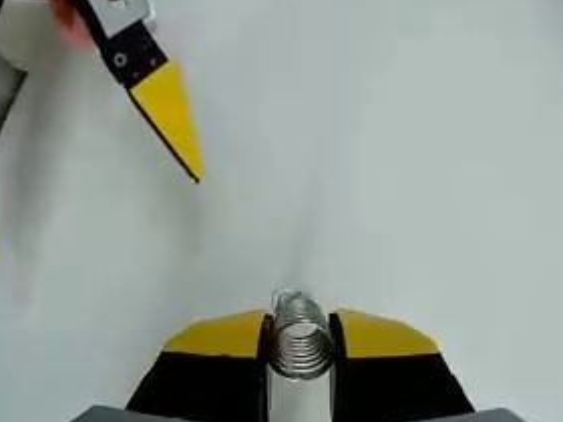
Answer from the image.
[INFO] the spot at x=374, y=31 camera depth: 27 centimeters
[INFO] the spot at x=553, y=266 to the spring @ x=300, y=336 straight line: 21 centimeters
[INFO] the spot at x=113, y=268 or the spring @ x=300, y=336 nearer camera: the spring @ x=300, y=336
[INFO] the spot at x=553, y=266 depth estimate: 24 centimeters
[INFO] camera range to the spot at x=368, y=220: 24 centimeters
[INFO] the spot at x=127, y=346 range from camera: 21 centimeters
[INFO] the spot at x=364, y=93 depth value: 25 centimeters
